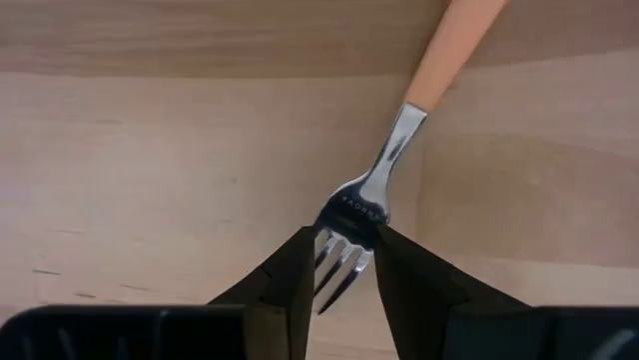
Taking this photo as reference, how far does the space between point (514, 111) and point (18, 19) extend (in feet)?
0.653

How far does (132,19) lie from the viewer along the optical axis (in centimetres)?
12.7

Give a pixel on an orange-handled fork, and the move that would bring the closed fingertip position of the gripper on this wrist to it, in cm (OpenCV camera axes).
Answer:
(400,130), offset (2.1, -3.8, 1.1)

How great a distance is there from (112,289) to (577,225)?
200 millimetres

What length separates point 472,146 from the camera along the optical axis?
11.8 centimetres

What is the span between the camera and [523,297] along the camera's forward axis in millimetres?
126

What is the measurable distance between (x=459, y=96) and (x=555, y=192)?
0.050 m

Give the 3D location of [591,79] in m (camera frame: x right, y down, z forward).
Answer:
(0.093, -0.035, 0.108)

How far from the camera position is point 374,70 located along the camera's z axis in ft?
0.386

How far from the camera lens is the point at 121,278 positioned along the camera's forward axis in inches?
5.97

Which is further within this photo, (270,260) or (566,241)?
(566,241)

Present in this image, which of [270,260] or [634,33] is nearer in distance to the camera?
[270,260]

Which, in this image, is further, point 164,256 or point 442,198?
point 164,256

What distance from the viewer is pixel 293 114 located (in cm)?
12.5

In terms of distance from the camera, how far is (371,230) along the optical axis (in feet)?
0.410

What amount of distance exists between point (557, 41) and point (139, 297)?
0.653 feet

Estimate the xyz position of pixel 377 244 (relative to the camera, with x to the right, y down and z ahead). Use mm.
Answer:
(18, 19, 98)

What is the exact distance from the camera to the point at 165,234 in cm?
14.4
